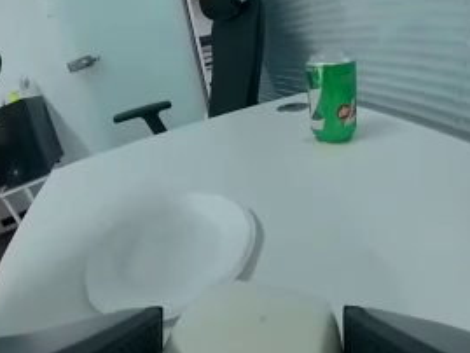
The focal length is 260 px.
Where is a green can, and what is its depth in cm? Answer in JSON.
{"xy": [332, 74], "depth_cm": 30.4}
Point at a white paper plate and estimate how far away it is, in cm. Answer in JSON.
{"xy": [173, 247], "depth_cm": 22.7}
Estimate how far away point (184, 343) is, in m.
0.07
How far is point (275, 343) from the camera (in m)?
0.07
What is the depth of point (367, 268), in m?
0.18
